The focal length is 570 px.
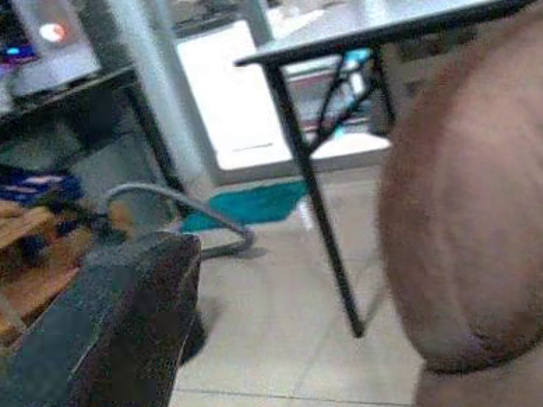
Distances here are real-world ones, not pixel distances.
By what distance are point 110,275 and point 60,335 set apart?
12 millimetres

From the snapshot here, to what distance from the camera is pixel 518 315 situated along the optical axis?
59.1 centimetres

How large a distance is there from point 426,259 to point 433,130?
155mm

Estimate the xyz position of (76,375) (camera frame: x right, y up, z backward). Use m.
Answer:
(-0.021, -0.019, -0.064)

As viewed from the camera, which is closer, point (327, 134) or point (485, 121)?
point (485, 121)

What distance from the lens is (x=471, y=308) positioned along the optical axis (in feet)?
1.867

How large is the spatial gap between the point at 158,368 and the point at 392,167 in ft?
1.893

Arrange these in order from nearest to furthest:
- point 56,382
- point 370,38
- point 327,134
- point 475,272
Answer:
point 56,382
point 475,272
point 370,38
point 327,134

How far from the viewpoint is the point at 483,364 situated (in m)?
0.589

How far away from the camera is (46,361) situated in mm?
66

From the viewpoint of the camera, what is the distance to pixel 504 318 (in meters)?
0.583

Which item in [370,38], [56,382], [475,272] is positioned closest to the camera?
[56,382]

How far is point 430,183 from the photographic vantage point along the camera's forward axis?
59.1cm

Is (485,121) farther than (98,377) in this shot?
Yes

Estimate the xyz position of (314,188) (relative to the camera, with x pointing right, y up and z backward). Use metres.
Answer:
(0.091, 0.029, -1.164)

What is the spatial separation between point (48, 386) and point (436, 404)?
24.60 inches

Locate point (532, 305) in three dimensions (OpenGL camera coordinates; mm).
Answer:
(289, -115, -600)

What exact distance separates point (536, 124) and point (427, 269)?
22.7 cm

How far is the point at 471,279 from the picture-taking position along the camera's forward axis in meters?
0.569

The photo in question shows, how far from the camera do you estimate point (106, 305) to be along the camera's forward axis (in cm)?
7.3

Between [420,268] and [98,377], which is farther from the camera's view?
[420,268]

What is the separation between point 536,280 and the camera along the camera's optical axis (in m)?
0.603

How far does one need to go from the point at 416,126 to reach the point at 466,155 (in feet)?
0.243
